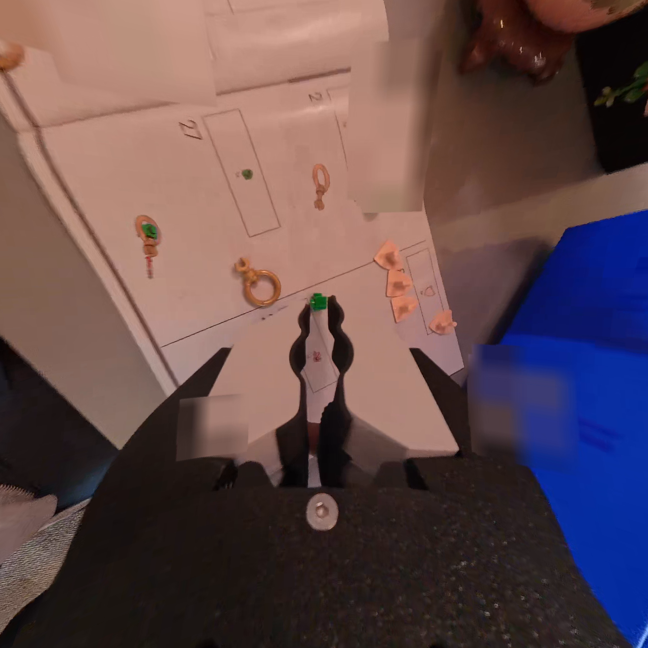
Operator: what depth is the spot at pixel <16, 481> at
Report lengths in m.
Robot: About 0.21 metres.
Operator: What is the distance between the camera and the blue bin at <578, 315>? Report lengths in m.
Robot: About 0.15 metres.
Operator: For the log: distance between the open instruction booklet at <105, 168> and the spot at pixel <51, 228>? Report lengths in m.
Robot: About 0.03 metres.
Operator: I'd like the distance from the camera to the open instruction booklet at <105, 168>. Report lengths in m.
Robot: About 0.12 metres.
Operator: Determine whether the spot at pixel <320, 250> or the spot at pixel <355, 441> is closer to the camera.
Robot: The spot at pixel <355, 441>.
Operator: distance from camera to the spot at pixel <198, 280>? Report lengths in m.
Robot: About 0.13 metres.
